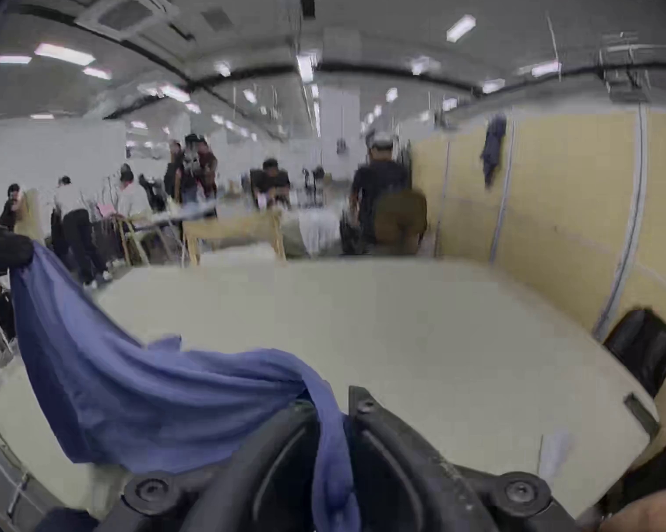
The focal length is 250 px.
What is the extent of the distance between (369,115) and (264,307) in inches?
263.04

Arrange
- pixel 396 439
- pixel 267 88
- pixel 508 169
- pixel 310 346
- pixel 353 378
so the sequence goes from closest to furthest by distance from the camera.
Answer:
1. pixel 396 439
2. pixel 353 378
3. pixel 310 346
4. pixel 508 169
5. pixel 267 88

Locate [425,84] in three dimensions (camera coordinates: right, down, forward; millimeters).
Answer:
(2355, -4853, 5162)

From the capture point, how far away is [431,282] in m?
0.973

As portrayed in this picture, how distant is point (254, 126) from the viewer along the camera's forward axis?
5.988 metres

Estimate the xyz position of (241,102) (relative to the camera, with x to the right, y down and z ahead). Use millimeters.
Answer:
(-2561, -4541, 5661)

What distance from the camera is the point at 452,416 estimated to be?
385mm

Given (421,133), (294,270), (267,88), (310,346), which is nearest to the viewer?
(310,346)

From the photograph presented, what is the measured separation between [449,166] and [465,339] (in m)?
2.128

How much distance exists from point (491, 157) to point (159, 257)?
3.993 metres

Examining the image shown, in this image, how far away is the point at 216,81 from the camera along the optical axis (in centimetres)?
477.1

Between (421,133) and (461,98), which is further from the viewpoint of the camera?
(461,98)

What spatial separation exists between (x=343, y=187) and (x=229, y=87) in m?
4.412

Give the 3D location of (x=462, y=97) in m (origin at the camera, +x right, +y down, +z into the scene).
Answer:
(3.815, -5.214, 5.764)

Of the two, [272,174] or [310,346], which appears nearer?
[310,346]

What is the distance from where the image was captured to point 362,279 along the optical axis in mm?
1004

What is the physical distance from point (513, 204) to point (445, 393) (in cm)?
147.8

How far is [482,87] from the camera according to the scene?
204.63 inches

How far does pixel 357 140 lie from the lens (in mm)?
6063

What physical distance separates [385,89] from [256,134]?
12.219 feet

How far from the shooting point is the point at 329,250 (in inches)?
87.81

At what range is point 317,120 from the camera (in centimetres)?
589.1

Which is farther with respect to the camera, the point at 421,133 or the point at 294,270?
the point at 421,133
